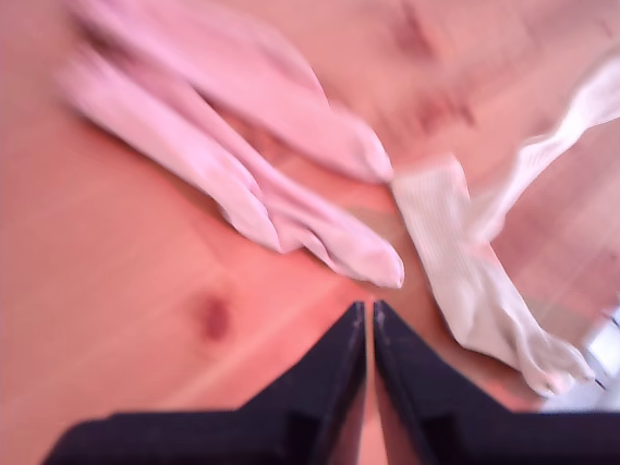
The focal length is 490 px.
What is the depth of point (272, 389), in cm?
8.8
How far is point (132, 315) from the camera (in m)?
0.335
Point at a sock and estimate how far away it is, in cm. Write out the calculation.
Location: (489, 318)
Endpoints: (407, 174), (550, 396)
Size in pixels = sqrt((550 - 407)^2 + (396 - 174)^2) = 264 px
True size ≈ 20.5 cm
Distance from the camera = focal length * true size / size in pixels = 490 * 20.5 / 264 = 38.0 cm
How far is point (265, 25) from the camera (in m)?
0.479
